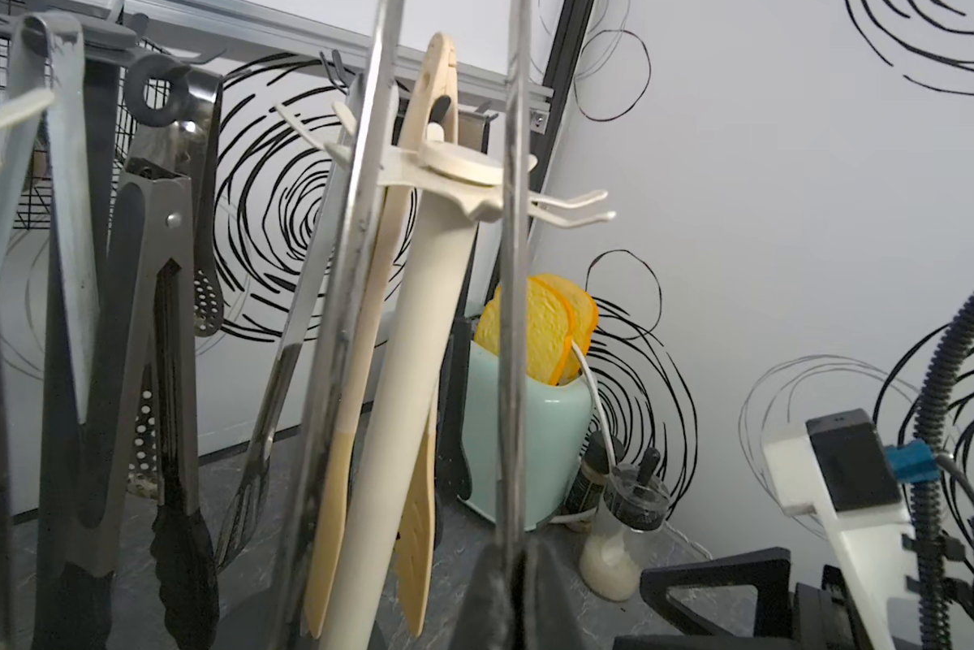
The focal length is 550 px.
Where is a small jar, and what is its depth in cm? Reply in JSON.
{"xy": [634, 507], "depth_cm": 52.3}
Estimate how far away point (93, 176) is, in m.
0.191
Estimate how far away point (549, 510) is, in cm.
59.2
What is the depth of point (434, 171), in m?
0.157
